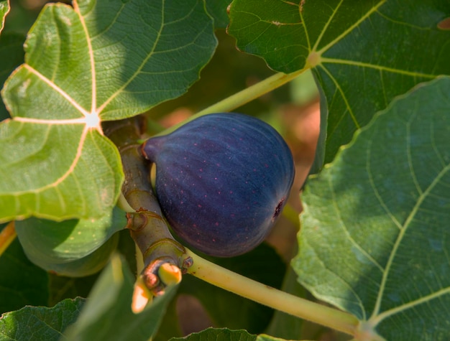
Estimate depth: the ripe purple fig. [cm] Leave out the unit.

29.2

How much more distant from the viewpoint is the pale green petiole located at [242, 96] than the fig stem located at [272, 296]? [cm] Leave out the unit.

5.5

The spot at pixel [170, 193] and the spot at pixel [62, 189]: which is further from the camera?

spot at pixel [170, 193]

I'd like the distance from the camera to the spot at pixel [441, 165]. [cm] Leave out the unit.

25.2

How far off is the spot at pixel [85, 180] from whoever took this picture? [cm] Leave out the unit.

26.9

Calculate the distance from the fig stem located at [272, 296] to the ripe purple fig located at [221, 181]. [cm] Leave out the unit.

4.2

